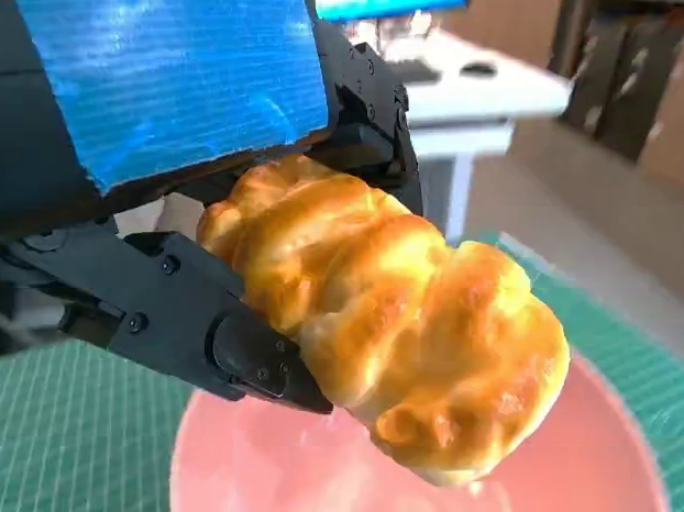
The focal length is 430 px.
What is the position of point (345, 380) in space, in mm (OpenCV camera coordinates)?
(1, 27, 92)

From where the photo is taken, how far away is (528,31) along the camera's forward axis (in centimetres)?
219.5

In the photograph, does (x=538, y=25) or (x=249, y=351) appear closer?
(x=249, y=351)

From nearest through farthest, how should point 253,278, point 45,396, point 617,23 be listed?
point 253,278
point 45,396
point 617,23

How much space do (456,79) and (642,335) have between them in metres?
0.677

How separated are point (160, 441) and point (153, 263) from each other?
256mm

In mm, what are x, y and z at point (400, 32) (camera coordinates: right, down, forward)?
(154, -586, 1123)

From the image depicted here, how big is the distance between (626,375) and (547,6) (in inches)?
94.06

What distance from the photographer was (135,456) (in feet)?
0.899

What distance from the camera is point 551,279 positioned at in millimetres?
427

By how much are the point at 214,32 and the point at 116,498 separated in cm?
28.4

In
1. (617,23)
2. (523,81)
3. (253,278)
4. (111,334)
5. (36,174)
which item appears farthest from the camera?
(617,23)

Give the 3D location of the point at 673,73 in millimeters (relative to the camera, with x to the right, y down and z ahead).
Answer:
(1288, -711, 1670)

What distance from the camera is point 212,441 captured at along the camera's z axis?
0.615 feet

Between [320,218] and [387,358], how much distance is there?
0.118 feet

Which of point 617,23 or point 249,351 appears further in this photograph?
point 617,23

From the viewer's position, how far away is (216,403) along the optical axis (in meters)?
0.196

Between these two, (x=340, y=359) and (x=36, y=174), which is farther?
(x=340, y=359)

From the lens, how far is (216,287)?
0.277ft

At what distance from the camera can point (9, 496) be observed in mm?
254

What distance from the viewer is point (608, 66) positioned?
1.909 meters

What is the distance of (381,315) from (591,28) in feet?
7.953

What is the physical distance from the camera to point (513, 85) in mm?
841
